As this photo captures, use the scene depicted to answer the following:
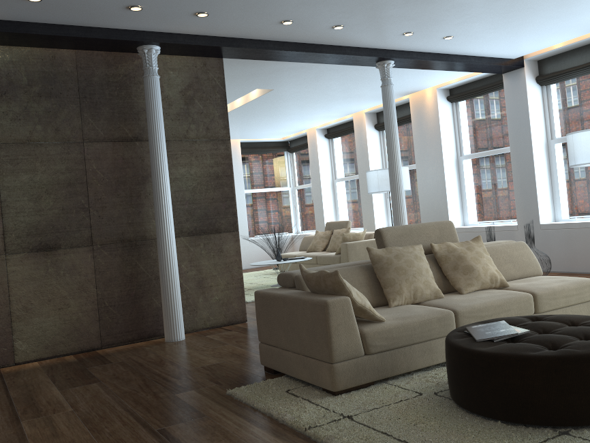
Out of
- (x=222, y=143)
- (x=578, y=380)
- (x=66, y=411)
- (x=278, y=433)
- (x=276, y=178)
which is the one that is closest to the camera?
(x=578, y=380)

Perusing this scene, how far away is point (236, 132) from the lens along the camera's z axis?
41.9 ft

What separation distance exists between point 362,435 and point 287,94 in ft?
23.2

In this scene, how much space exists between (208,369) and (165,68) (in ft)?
10.7

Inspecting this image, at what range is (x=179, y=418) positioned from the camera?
3.51 metres

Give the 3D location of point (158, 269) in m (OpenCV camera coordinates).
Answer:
(-1.38, 0.49, 6.18)

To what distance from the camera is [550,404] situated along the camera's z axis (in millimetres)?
2728

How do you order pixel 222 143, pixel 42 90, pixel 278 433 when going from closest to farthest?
pixel 278 433 → pixel 42 90 → pixel 222 143

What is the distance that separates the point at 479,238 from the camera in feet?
16.3

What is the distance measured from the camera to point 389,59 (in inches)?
287

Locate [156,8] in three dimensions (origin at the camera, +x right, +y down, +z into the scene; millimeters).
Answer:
(-1196, -1838, 5205)

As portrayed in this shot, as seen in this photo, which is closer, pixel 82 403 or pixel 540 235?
pixel 82 403

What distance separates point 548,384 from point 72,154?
15.5 ft

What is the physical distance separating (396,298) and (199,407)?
1.54 meters

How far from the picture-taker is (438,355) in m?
3.95

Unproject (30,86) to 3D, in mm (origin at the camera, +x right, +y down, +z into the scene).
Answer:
(-2462, -1253, 5659)

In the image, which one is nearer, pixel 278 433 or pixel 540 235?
pixel 278 433

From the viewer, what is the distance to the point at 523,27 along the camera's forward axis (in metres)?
6.77

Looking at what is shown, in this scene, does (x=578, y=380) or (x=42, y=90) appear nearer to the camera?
(x=578, y=380)

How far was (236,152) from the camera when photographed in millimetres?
14053

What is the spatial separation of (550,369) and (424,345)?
1.22 meters

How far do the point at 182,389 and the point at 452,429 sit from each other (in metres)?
1.98

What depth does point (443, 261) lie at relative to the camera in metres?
4.71
